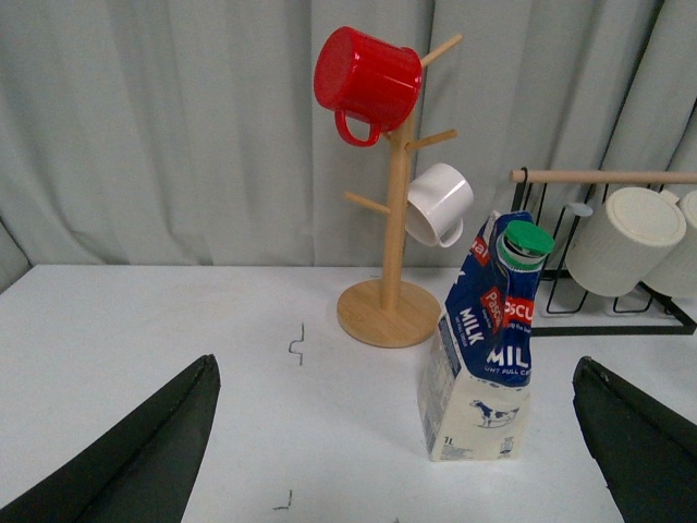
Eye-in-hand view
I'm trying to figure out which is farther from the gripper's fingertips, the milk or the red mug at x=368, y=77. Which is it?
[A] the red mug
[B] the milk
[A]
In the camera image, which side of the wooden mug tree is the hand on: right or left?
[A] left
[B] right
[A]
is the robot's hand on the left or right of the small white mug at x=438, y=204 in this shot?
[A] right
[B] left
[B]
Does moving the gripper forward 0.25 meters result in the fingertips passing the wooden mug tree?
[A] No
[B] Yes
[A]
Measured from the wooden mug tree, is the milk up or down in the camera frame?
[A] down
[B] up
[A]
